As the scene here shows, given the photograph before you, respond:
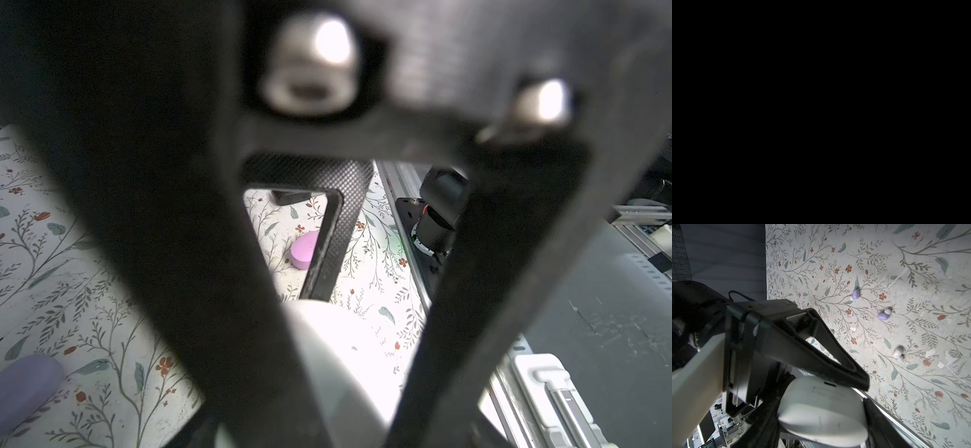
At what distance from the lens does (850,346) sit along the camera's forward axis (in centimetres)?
34.8

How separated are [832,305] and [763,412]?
314 mm

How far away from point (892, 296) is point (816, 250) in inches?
9.70

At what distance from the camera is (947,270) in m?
0.188

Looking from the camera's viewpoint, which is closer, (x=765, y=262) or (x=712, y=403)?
(x=712, y=403)

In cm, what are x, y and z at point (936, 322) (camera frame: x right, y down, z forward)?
(19.5, -2.2, 20.9)

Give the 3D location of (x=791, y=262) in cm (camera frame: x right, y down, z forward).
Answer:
(-10.8, -24.6, 45.0)

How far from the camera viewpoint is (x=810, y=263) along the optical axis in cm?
38.7

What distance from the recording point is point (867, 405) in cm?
8.6

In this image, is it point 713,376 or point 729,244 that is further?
point 729,244

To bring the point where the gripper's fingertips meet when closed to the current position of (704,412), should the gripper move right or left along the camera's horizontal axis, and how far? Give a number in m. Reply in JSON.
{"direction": "left", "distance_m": 0.080}

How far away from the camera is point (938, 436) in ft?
0.799

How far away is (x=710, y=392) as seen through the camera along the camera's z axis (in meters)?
0.088

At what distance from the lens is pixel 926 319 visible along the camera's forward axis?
0.218 m

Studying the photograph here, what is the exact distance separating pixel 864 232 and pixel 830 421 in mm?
322

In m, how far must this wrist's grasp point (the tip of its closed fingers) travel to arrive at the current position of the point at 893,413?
0.292

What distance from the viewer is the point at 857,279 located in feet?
0.954

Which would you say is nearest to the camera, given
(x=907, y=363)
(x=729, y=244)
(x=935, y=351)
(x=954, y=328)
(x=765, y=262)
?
(x=954, y=328)

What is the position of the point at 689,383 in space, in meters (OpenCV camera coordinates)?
(-0.069, 0.023, 0.068)

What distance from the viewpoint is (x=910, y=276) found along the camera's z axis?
22.1 cm

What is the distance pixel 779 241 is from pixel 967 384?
0.632m

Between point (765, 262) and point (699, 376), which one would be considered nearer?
point (699, 376)

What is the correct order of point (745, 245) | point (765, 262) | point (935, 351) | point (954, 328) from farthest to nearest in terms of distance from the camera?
point (765, 262)
point (745, 245)
point (935, 351)
point (954, 328)

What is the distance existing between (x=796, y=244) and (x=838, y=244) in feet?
0.570

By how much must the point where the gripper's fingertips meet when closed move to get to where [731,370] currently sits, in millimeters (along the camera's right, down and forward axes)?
(-70, -25, 0)

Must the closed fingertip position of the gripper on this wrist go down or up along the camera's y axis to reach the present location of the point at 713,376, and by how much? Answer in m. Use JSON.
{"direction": "up", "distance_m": 0.023}

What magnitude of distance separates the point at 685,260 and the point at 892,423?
0.798m
